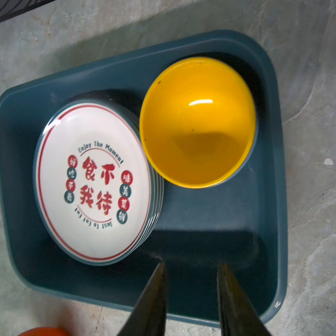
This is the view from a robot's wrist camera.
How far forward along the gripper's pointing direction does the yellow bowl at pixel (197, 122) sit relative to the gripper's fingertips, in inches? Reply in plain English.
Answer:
Depth-wise, along the approach, the yellow bowl at pixel (197, 122) lies in front of the fingers by 5.4 inches.
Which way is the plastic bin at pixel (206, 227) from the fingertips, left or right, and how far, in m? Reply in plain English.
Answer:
Measured sideways from the fingers, the position of the plastic bin at pixel (206, 227) is 0.021 meters right.
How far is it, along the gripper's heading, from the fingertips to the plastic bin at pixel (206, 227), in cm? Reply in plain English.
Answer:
Measured along the approach axis, the fingertips are short of the plastic bin at pixel (206, 227) by 12.2 centimeters.
